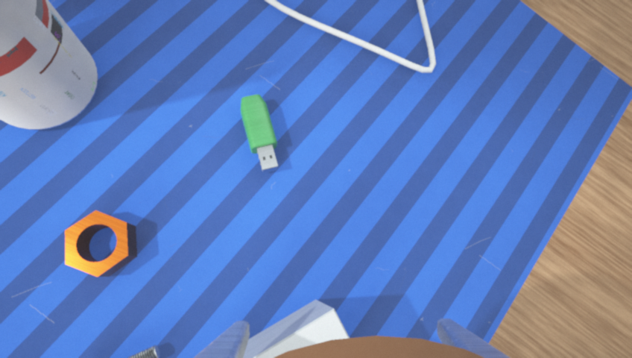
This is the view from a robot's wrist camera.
Between point (39, 56) and point (337, 287), the one lying at greater depth is point (337, 287).
Given point (401, 194) and the nut at (83, 238), the farther one from the lens is point (401, 194).
From where the picture was taken, point (12, 353) is about one hundred sixty-six millimetres away.
Comparing point (304, 303) with point (495, 136), the nearer to the camera is point (304, 303).
Seen from the camera, the plug at (259, 130) lies at a depth of one hundred ninety-three millimetres.
